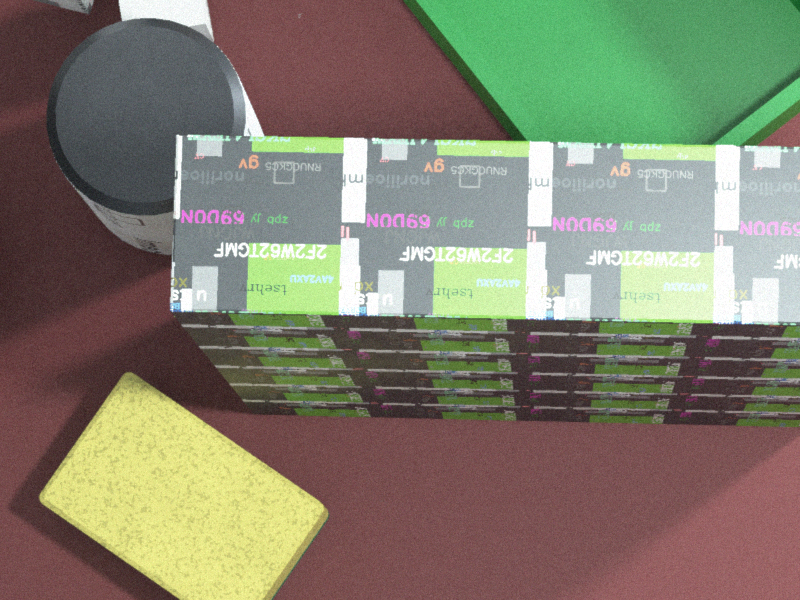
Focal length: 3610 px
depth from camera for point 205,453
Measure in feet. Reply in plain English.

Its depth is about 4.5 feet.

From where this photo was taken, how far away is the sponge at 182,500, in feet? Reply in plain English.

Maybe 4.5 feet.

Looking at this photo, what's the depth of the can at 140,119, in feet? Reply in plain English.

Looks like 4.4 feet.

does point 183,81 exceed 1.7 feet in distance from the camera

Yes.

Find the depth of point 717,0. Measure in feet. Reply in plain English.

Close to 4.7 feet.

